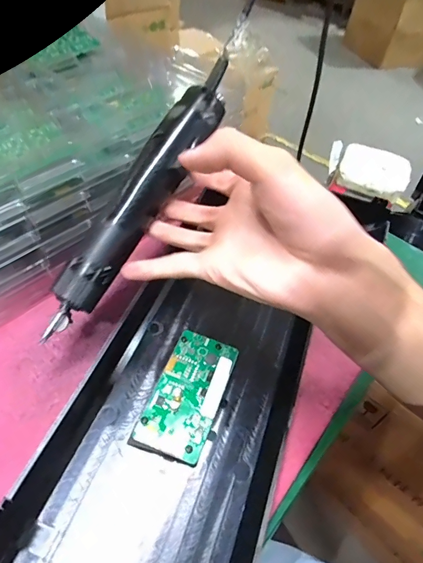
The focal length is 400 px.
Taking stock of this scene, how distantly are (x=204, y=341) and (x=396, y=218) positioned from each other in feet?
1.43

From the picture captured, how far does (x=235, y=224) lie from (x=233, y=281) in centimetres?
3.9

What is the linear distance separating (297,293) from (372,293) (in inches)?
1.48

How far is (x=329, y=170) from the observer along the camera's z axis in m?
2.01

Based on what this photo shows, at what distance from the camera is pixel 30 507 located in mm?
244

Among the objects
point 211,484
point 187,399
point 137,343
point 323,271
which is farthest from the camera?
point 137,343

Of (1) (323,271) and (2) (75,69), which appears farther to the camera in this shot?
(2) (75,69)

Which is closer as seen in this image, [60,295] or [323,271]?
[323,271]

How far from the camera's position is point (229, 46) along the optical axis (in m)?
0.34

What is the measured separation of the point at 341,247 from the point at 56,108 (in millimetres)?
308

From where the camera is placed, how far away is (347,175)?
1675 millimetres

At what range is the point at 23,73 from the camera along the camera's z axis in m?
0.40

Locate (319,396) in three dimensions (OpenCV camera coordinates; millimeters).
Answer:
(85, 91, 317)

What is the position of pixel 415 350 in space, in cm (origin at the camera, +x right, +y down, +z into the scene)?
(11.6, 3.9, 22.9)

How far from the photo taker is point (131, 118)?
38.1 centimetres

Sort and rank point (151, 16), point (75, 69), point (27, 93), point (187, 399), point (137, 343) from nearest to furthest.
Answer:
point (187, 399) → point (137, 343) → point (27, 93) → point (75, 69) → point (151, 16)

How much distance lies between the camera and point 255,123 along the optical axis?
5.758 feet

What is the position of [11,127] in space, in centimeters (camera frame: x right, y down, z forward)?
(-17.5, -13.5, 35.1)

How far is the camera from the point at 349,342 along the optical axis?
222 millimetres

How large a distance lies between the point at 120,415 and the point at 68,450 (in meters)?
0.04

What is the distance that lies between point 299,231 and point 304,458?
173mm

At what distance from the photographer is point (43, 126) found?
0.35 meters

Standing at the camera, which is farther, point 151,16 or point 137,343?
point 151,16
